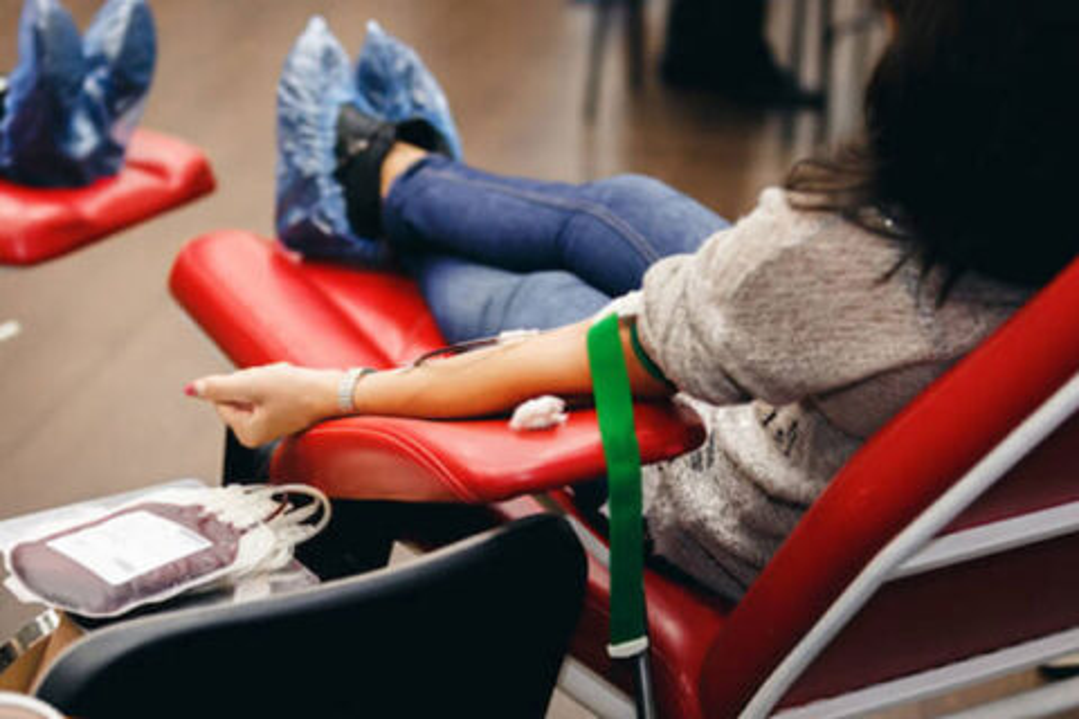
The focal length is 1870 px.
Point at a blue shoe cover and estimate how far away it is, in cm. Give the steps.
Position in the image: (313, 149)
Edges: (311, 19), (320, 257)
Apparent size = √((320 − 311)² + (257 − 19)²) = 238 px
Physical size ≈ 29.4 cm
Depth = focal length × physical size / apparent size = 1870 × 29.4 / 238 = 231.0 cm
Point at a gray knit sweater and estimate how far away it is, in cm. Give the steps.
Position in the image: (787, 374)
Edges: (657, 549), (886, 239)
Apparent size = √((886 − 657)² + (549 − 239)²) = 385 px
Physical size ≈ 30.6 cm
Depth = focal length × physical size / apparent size = 1870 × 30.6 / 385 = 148.6 cm
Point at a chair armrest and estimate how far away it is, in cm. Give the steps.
Position in the image: (466, 452)
Edges: (273, 466), (700, 439)
Apparent size = √((700 − 273)² + (466 − 439)²) = 428 px
Physical size ≈ 35.7 cm
Depth = focal length × physical size / apparent size = 1870 × 35.7 / 428 = 156.0 cm
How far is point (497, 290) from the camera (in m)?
2.158
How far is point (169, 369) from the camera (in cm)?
285.8
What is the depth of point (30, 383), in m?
2.783
